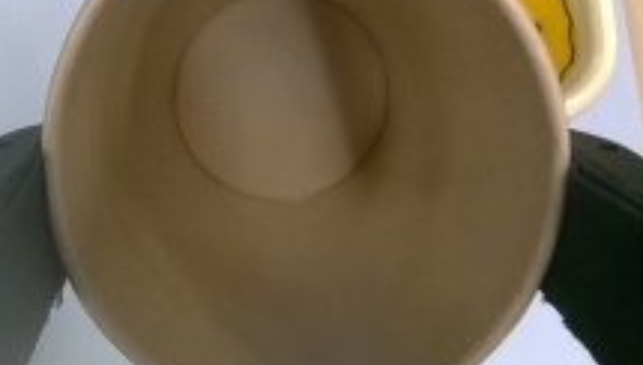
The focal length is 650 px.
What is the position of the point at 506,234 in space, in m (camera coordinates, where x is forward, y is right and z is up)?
(0.091, 0.024, -0.007)

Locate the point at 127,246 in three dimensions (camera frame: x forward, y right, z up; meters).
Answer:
(0.091, -0.028, -0.009)

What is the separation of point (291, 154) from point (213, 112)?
2.2 cm

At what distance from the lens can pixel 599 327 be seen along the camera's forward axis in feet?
0.278

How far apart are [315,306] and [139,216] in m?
0.032

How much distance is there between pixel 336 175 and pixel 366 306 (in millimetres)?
67

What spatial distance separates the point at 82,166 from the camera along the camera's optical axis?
0.082m

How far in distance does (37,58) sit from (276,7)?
0.796ft

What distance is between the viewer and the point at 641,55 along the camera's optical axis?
412mm

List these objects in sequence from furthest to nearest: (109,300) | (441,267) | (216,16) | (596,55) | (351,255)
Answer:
(596,55) > (216,16) > (351,255) > (441,267) > (109,300)

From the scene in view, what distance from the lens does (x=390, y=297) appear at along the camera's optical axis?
0.337ft

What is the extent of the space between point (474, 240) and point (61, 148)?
0.058 metres

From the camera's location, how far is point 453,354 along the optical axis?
0.283 feet

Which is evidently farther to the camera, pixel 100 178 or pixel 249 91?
pixel 249 91

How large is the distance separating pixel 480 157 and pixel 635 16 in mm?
360

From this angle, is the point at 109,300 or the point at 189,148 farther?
the point at 189,148

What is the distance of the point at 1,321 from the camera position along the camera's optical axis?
69 millimetres

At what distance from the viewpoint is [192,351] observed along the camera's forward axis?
0.087m

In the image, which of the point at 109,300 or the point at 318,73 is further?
the point at 318,73

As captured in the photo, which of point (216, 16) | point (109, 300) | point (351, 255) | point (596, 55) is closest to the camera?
point (109, 300)

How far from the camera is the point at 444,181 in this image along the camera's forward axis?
112 mm

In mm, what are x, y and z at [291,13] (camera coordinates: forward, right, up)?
(151, -7, 40)

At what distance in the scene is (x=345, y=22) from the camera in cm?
15.2
